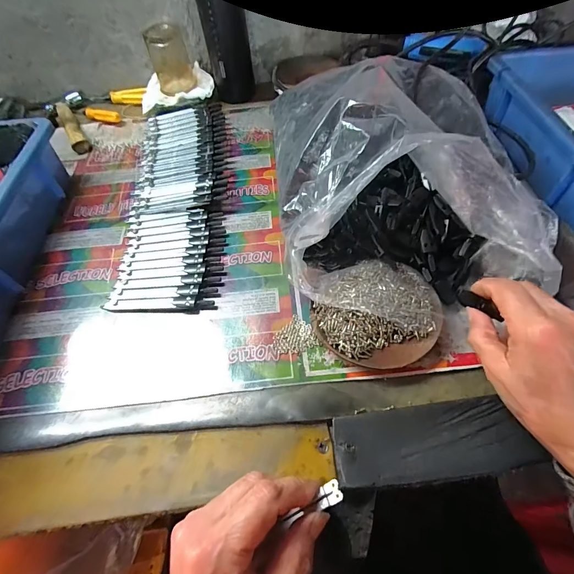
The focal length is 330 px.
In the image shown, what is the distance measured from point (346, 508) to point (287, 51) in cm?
67.7

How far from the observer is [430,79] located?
354 mm

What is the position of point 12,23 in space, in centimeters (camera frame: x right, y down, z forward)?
(-38.6, -37.2, 46.1)

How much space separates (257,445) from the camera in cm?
25.6

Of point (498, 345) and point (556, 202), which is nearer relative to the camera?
point (498, 345)

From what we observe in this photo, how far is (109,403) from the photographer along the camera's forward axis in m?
0.290

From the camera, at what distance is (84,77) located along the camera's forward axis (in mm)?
534

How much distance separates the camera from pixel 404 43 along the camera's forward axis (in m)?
0.491

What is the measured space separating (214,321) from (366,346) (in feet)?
0.476

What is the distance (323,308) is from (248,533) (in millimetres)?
179

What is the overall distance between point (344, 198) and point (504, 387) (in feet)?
0.585

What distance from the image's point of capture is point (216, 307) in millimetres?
331

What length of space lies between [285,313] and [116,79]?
0.516m

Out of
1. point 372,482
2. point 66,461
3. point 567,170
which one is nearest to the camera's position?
point 372,482

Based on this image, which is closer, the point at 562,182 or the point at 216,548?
the point at 216,548

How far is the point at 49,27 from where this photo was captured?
47.4cm

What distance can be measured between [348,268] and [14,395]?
12.78 inches

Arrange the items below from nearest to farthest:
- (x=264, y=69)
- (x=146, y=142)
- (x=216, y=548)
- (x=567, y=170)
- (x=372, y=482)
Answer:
(x=216, y=548)
(x=372, y=482)
(x=567, y=170)
(x=146, y=142)
(x=264, y=69)

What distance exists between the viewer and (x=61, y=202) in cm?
41.4

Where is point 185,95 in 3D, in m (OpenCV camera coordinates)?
(-0.160, -0.300, 0.511)

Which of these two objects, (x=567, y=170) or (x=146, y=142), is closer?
(x=567, y=170)

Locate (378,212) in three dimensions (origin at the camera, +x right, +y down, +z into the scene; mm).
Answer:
(92, -75, 327)

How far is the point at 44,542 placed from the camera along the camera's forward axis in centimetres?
41.7
